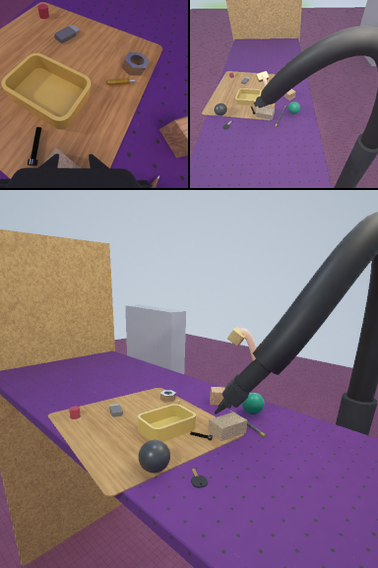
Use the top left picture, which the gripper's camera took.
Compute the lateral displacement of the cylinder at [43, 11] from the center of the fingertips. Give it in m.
0.071 m to the left, approximately.

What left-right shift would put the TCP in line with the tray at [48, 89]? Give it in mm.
44 mm to the left to line up with the tray at [48, 89].

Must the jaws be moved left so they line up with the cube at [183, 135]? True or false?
False.

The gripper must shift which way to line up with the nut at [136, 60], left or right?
Right, judging by the image.

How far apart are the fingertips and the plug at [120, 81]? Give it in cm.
About 15.2 cm straight-line.

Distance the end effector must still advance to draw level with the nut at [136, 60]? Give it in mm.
Something like 139 mm.

